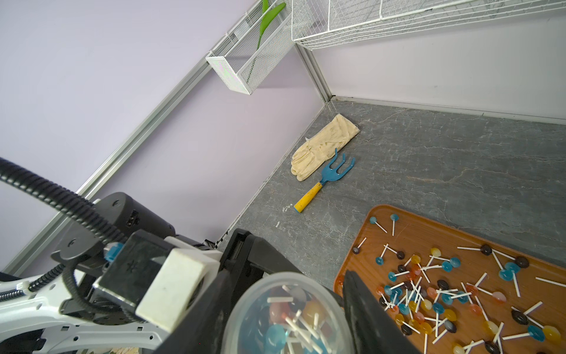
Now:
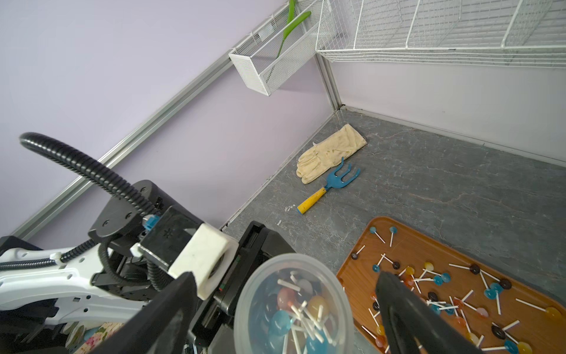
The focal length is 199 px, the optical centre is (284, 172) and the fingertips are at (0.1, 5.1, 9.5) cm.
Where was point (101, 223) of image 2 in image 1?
[66, 243]
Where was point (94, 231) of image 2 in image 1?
[58, 253]
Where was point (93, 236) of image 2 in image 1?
[57, 259]
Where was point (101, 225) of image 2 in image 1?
[67, 246]
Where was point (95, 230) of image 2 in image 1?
[59, 251]
